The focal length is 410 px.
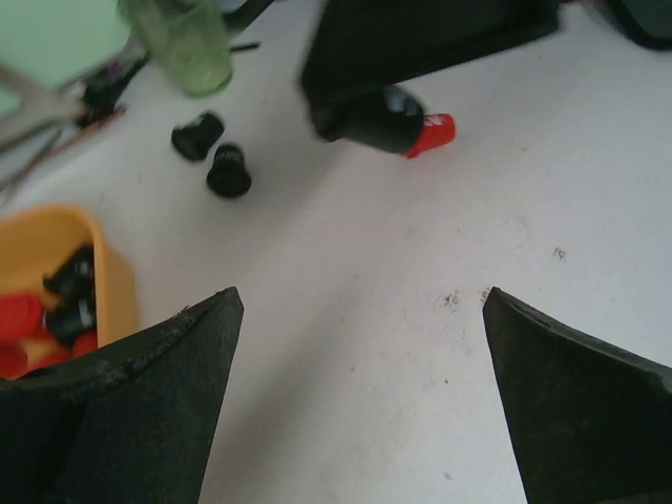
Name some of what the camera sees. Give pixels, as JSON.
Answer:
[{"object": "loose red capsule", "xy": [433, 130]}]

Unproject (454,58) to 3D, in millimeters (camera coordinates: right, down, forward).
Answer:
(37, -61, 127)

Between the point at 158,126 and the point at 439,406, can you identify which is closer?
the point at 439,406

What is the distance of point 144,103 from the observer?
422 millimetres

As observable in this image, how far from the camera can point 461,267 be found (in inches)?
12.23

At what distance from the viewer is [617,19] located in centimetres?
41.0

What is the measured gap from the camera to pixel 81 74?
1.240 feet

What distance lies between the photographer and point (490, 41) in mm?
121

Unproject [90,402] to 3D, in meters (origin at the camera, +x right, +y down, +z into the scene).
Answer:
(-0.040, 0.024, 0.066)

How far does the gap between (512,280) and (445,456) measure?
13.2 cm

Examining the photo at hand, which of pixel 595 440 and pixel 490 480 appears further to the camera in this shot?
pixel 490 480

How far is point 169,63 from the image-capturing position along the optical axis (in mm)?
367

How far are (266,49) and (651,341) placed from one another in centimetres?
43.6

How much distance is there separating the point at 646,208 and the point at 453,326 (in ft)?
0.60

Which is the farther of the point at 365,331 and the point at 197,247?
the point at 197,247

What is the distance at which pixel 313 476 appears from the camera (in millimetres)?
258

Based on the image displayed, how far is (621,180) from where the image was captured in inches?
13.03

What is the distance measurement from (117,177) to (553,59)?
433 millimetres
